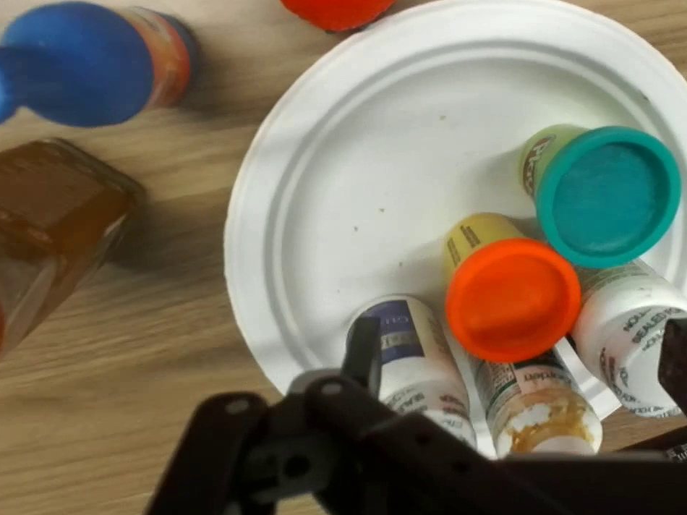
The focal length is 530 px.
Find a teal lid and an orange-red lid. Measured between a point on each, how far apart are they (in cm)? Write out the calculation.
Teal lid: at (608, 194), depth ≈ 19.0 cm
Orange-red lid: at (514, 299), depth ≈ 20.0 cm
Difference across the image ≈ 5.0 cm
Depth difference = 20.0 − 19.0 = 1.0 cm
Distance = √(difference across the image² + depth difference²) = √(5.0² + 1.0²) = 5.1 cm
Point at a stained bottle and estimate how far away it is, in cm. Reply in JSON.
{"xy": [544, 419], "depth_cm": 19.6}
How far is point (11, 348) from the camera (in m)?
0.15
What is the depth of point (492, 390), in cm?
22.5
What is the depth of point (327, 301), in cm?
24.2
